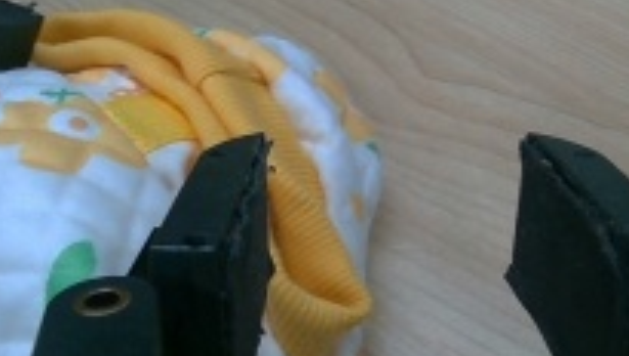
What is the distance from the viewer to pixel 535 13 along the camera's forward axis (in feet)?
0.750

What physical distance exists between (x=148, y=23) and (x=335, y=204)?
0.211ft

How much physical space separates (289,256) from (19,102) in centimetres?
6.0

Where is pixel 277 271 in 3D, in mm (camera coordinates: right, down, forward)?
(-7, 17, 127)

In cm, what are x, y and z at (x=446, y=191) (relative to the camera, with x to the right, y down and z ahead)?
(3.8, 0.4, 19.3)

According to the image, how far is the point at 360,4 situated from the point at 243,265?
0.183 metres

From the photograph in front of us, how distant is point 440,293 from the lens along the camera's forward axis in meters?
0.175

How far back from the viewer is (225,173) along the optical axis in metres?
0.089

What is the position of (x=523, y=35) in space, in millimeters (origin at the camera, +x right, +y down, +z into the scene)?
(72, -49, 224)

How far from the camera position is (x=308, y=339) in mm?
128

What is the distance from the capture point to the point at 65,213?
10.5 cm

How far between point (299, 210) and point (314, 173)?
2.3 cm

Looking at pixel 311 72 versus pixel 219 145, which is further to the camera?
pixel 311 72

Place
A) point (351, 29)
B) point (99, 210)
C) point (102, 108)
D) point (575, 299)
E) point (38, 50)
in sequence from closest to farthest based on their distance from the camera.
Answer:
point (575, 299) < point (99, 210) < point (102, 108) < point (38, 50) < point (351, 29)

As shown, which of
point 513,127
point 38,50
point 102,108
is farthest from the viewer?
point 513,127

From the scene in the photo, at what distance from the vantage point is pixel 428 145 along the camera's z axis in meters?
0.203

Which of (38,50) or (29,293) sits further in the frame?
(38,50)

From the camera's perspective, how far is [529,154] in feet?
0.316

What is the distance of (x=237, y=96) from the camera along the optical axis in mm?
147

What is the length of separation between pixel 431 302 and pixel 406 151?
5.0 cm

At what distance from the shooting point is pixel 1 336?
10.2cm

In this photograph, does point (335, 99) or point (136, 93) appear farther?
point (335, 99)
